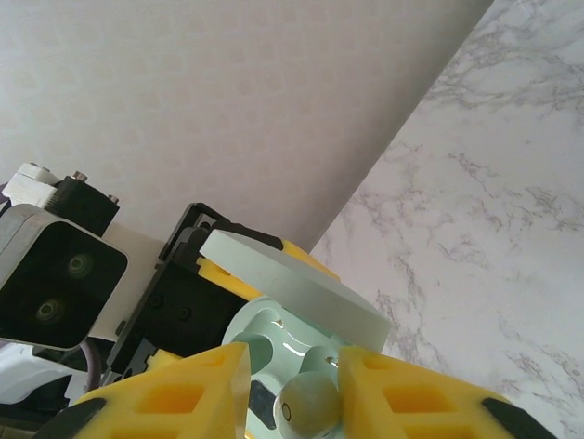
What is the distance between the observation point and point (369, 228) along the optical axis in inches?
24.22

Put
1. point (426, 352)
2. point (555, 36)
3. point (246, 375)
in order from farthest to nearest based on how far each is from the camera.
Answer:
point (555, 36)
point (426, 352)
point (246, 375)

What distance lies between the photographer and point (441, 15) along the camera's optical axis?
669mm

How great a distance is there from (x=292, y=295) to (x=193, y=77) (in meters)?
0.569

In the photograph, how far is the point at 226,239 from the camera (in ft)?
0.301

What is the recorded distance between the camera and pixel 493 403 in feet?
0.203

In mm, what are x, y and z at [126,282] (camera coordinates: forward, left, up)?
(167, 76, -29)

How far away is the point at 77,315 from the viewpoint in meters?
0.135

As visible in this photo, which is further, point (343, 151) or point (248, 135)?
point (343, 151)

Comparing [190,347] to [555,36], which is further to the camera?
[555,36]

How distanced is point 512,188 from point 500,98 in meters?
0.157

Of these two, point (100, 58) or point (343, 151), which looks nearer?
point (100, 58)

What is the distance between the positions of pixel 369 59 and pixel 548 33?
27.1cm

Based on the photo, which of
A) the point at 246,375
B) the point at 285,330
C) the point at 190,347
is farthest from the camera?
the point at 190,347

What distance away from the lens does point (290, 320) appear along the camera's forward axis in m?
0.107

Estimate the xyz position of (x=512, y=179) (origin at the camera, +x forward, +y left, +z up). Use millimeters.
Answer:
(446, -274, 49)

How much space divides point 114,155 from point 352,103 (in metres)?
0.429

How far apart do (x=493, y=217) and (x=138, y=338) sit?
1.406 feet

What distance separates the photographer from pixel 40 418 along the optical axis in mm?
388

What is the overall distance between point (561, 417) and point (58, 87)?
703mm

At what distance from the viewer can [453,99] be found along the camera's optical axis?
59.0cm

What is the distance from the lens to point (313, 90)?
2.130 ft

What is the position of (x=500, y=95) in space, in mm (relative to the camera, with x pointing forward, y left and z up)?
(516, -302, 179)
